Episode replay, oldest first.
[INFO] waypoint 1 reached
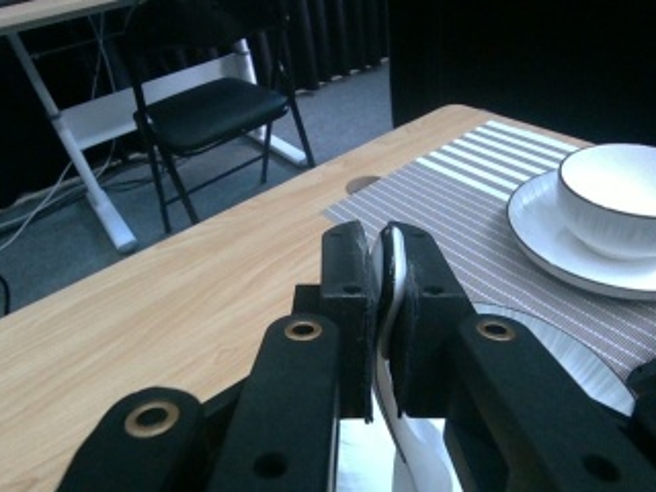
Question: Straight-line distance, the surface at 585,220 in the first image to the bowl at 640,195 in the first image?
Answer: Roughly 8.4 centimetres

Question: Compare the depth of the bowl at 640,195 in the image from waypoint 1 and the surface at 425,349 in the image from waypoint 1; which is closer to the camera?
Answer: The surface at 425,349 in the image from waypoint 1

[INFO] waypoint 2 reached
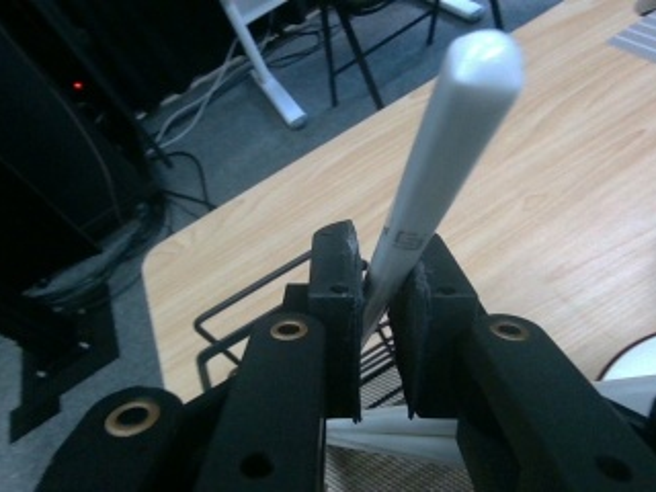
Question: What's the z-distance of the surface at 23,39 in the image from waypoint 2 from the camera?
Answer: Roughly 107.4 centimetres

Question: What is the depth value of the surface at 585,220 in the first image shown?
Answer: Roughly 34.2 centimetres

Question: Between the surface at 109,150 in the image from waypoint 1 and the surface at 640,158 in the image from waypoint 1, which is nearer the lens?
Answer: The surface at 640,158 in the image from waypoint 1

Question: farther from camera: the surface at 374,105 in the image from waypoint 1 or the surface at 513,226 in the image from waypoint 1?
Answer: The surface at 374,105 in the image from waypoint 1

